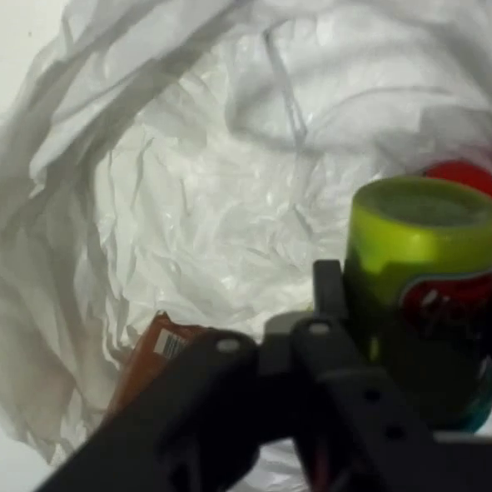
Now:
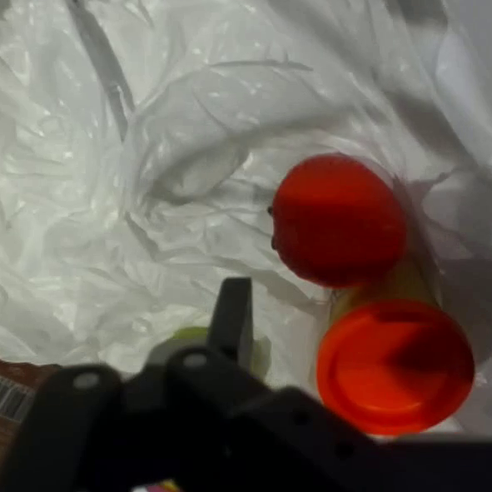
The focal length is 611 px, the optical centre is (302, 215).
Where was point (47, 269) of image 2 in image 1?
[214, 249]
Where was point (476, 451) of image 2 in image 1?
on the gripper
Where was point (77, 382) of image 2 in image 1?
on the gripper
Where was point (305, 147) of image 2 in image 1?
[439, 154]
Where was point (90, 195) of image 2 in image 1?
[261, 190]
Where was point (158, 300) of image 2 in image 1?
[303, 275]
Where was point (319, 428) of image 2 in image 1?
on the gripper
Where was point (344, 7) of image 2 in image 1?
[486, 48]
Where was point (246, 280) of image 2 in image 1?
on the gripper
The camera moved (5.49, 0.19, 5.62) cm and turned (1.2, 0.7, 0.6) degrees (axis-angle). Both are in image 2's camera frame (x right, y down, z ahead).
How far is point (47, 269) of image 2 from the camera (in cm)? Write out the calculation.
Match in image 1: (214, 249)
Lens distortion: small
With the camera's turn undone = (214, 249) rotated by (-1.2, -0.7, -0.6) degrees = (207, 263)
Disparity in x = 207 − 47 = 160 px
Pixels from centre = 207 − 302 = -95 px
Depth = (focal length × move right − pixels from centre × move ahead) / disparity = (611 × 5.49 − (-95) × 5.62) / 160 = (3354.39 − (-533.9)) / 160 = 3888.29 / 160 = 24.3 cm
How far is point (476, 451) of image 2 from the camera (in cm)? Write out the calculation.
Match in image 1: it moves with the camera, so can't triangulate
Depth by eye ≈ 9.4 cm
